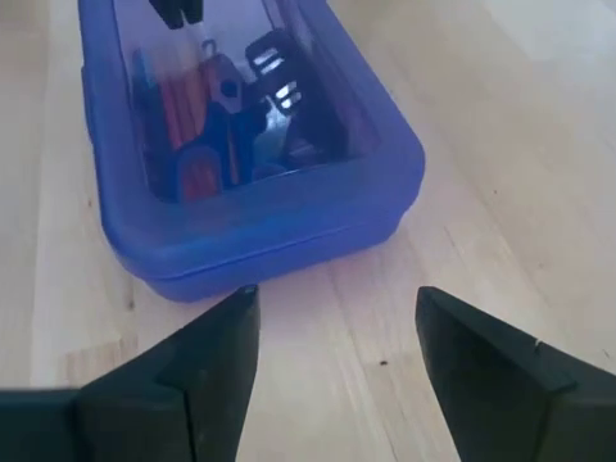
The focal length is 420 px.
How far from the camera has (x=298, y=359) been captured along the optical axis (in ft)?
0.606

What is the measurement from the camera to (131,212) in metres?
0.152

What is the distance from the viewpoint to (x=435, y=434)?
169 mm

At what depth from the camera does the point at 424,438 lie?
168mm

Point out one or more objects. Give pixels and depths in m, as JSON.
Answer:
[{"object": "pens", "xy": [185, 113], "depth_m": 0.225}]

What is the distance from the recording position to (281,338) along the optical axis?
190 millimetres

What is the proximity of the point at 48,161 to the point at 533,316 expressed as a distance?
0.276 meters

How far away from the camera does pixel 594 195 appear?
22.8 centimetres

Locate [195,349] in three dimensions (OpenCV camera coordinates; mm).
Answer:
(-18, 19, 67)

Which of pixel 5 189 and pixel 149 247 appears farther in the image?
pixel 5 189

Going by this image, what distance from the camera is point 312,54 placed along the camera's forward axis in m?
0.219

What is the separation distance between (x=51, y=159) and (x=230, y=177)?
0.120 meters

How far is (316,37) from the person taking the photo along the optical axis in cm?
21.6

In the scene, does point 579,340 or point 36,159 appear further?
point 36,159

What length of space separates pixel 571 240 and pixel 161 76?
239 millimetres

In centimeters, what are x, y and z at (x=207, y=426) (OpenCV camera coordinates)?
(-1.5, 2.8, 6.1)

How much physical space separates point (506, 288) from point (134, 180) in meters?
0.174

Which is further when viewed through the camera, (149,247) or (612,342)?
(612,342)
